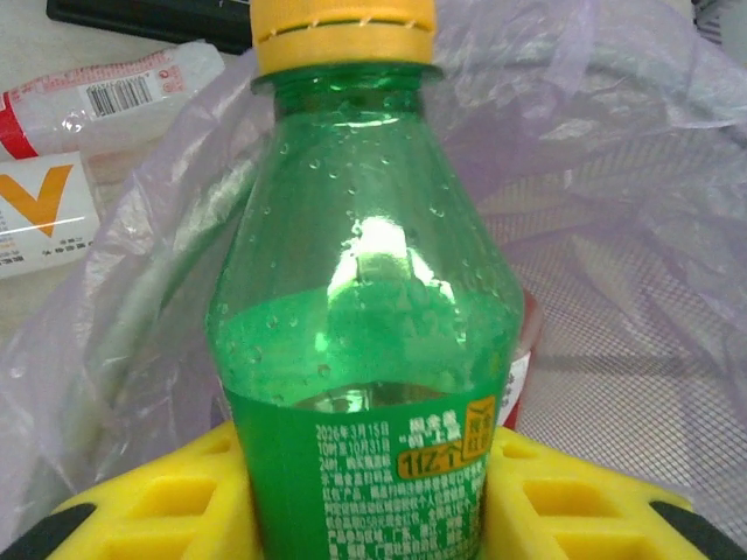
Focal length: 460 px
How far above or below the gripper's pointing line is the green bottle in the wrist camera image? 42 millimeters up
